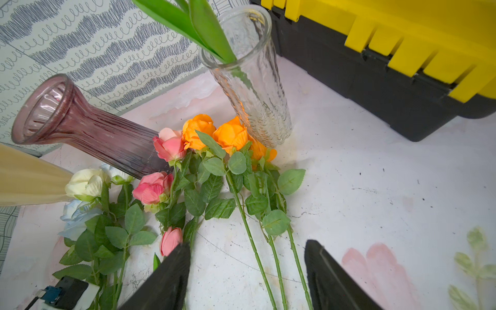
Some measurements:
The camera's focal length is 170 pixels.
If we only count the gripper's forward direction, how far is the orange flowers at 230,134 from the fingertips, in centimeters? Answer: About 20.0 centimeters.
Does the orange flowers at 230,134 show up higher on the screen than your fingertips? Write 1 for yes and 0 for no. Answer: 1.
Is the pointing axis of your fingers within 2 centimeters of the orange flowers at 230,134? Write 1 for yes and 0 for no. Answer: 0
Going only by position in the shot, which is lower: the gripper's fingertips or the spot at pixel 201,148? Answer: The gripper's fingertips.
